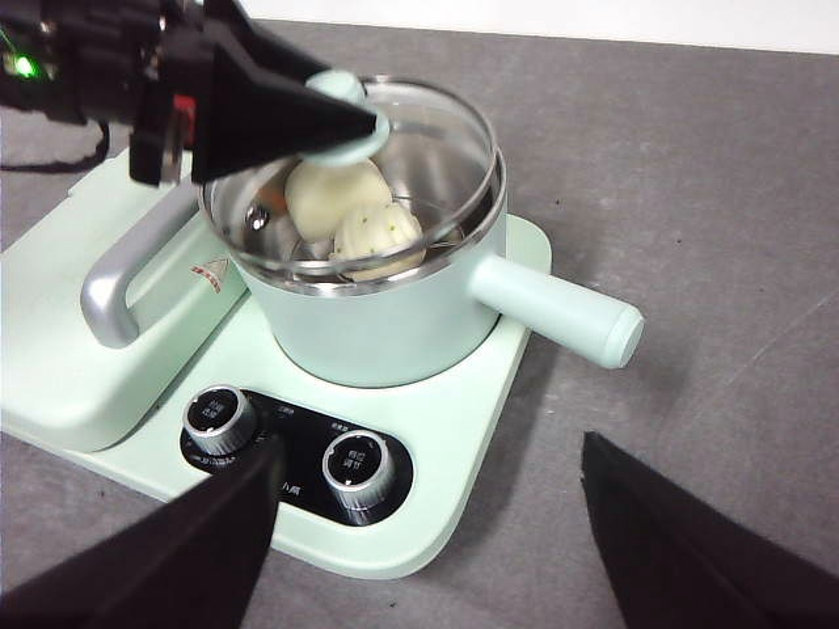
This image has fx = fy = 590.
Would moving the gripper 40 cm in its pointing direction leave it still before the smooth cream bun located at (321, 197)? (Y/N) N
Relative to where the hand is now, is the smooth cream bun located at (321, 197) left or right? left
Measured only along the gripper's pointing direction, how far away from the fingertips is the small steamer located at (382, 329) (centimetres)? 17.2 cm
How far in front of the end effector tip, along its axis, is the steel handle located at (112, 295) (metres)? 0.196 m
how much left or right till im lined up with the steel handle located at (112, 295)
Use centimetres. left: 17.1 cm
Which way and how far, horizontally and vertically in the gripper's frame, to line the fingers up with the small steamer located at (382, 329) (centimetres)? left: 2.5 cm, down: 4.4 cm
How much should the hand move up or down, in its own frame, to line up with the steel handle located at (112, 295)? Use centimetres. down: 3.4 cm
